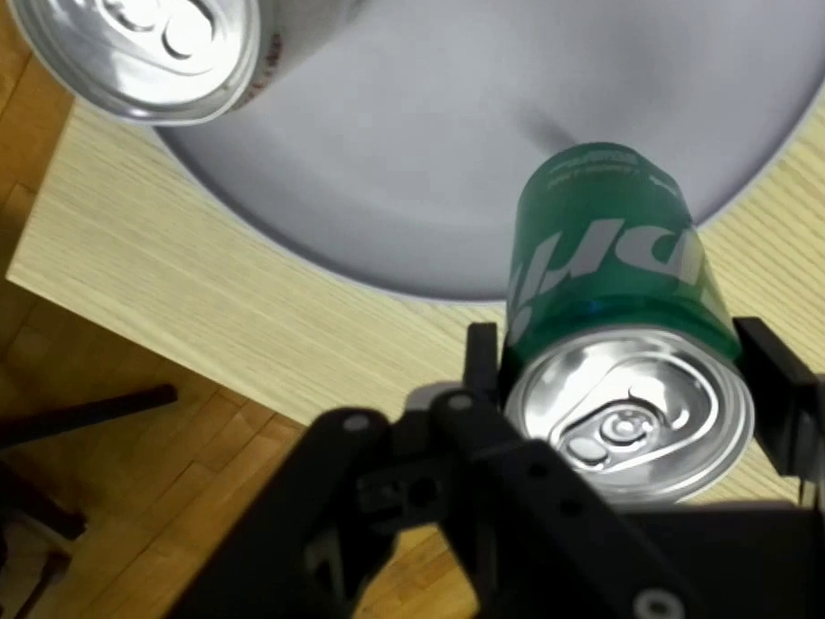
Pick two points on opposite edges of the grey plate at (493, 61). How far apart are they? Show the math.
Physical span ≈ 23.8 cm
Opposite edges: (159, 135), (790, 135)
Span in pixels = 790 - 159 = 631 px
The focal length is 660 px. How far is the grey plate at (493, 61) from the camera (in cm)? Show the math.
Distance = focal length × physical span / span in pixels = 660 × 23.8 / 631 = 24.9 cm
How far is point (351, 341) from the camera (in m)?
0.31
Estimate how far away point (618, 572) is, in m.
0.07
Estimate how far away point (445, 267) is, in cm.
28.2
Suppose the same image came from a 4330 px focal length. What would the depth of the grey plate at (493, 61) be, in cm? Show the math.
Distance = focal length × physical span / span in pixels = 4330 × 23.8 / 631 = 163.3 cm
